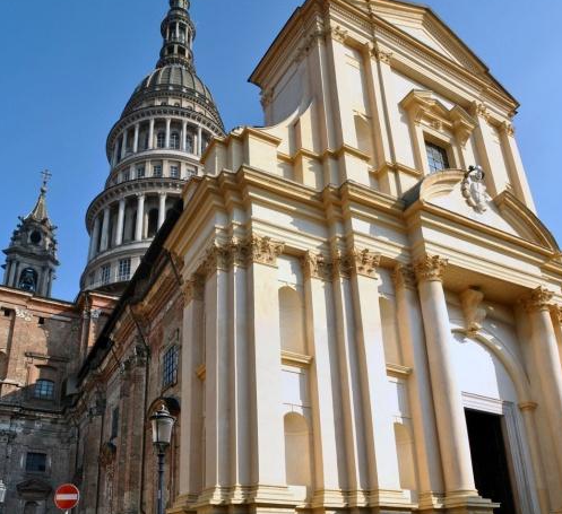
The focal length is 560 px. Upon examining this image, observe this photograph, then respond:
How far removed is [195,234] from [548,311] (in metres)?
12.8

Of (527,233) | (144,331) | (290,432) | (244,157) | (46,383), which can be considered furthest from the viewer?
(46,383)

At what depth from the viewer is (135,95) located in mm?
61512

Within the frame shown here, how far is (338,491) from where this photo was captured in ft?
44.7

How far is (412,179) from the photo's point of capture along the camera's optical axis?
20.0 m

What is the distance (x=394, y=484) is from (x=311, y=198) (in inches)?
336

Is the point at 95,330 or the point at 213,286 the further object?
the point at 95,330

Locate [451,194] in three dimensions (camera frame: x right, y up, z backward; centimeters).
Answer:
(598, 216, -1981)

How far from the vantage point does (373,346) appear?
15.5 m

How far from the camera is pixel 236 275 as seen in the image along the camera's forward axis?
1547cm

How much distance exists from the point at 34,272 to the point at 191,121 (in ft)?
70.2

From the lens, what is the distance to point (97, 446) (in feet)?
103

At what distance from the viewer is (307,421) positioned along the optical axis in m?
14.8

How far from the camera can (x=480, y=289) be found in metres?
19.6

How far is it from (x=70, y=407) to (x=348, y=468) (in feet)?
104

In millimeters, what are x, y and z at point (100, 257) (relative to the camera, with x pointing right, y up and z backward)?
(-16339, -38, -51176)

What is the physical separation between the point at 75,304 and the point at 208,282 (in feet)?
110

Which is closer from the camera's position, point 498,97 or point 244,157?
point 244,157

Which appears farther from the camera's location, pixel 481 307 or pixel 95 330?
pixel 95 330

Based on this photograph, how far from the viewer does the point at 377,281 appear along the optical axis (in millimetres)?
16767

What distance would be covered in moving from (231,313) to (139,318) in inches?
454

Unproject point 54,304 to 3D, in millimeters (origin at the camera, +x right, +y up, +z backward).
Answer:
(-18206, -3852, -45432)

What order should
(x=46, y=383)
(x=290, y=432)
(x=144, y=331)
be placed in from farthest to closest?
1. (x=46, y=383)
2. (x=144, y=331)
3. (x=290, y=432)
